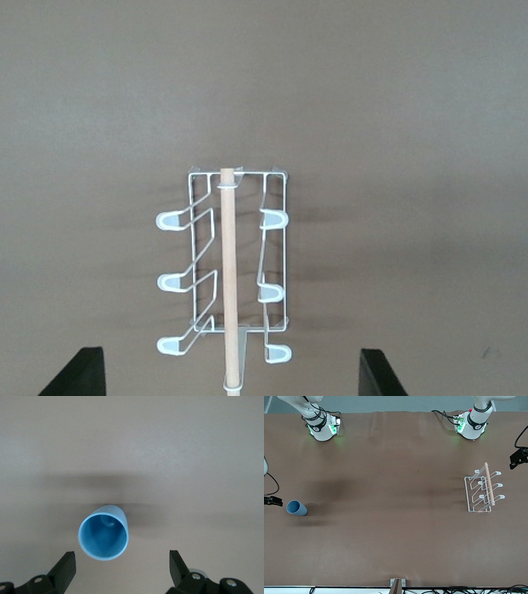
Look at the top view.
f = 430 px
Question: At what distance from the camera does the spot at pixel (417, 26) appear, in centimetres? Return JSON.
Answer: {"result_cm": 57.8}

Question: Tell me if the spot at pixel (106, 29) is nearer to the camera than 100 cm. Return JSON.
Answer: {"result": true}

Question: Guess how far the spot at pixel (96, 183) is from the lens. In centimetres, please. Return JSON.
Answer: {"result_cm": 60.2}

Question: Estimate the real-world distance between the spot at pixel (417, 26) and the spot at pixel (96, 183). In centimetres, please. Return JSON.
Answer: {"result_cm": 48.5}

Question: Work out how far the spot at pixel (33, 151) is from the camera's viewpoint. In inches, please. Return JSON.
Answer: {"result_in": 23.5}

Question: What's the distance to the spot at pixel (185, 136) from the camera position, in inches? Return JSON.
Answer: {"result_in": 23.4}

